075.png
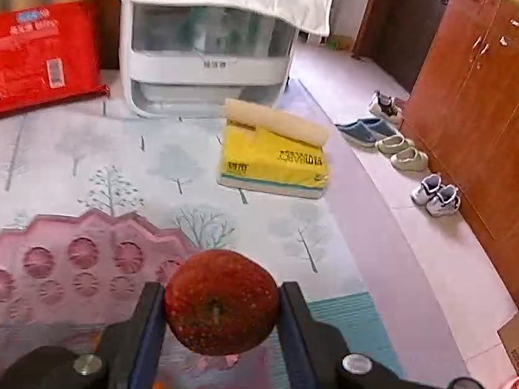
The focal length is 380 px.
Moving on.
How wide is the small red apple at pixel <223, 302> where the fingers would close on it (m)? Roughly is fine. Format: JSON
{"answer_m": 0.03}
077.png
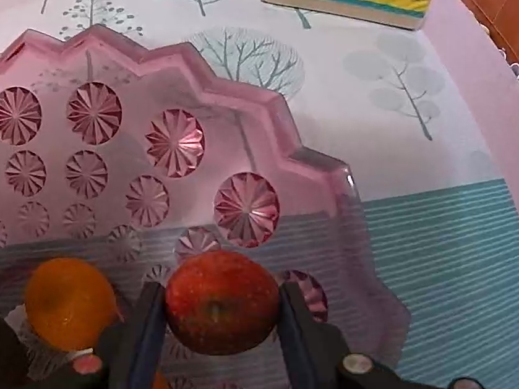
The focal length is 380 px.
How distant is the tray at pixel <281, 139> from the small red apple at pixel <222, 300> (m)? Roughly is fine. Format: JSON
{"answer_m": 0.06}
